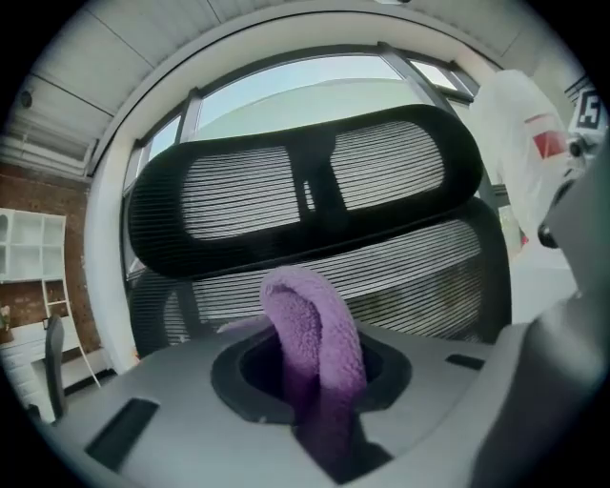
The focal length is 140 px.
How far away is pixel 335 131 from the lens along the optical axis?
0.149 meters

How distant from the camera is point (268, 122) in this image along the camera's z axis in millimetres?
656

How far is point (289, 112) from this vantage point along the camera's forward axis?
0.640 metres

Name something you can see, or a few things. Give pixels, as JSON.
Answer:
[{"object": "fluffy purple cloth", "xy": [320, 353]}]
